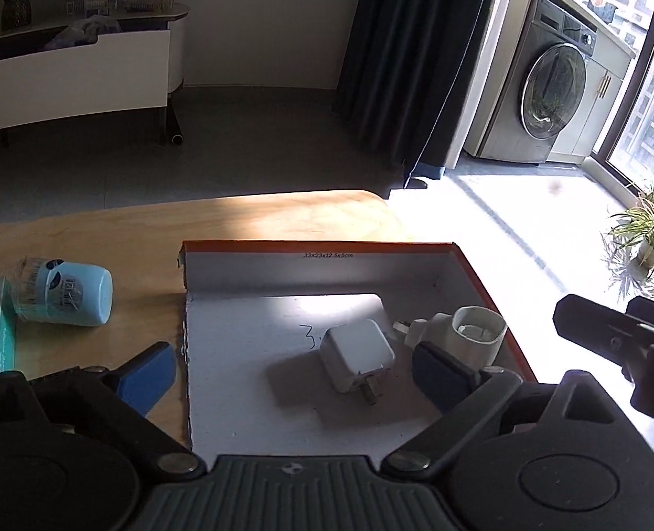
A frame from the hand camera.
- which is deeper the spot at pixel 558,84 or the orange-edged box @ 318,249
Reply in plain English.
- Between the orange-edged box @ 318,249 and the spot at pixel 558,84, the one that lies farther from the camera is the spot at pixel 558,84.
- Taking 0.1 metres as the threshold, is the white charger @ 356,356 beyond it from the camera?
- yes
- How far off is the spot at pixel 55,88 from whoever took this picture (m)? Round it. Reply in plain English.
- The range from the camera to the spot at pixel 55,88 is 0.76 metres.
- how far away is the spot at pixel 347,386 from the camera in this shot
Measure in m. Round it. Reply in plain English.
- The spot at pixel 347,386 lies at roughly 0.24 metres from the camera.
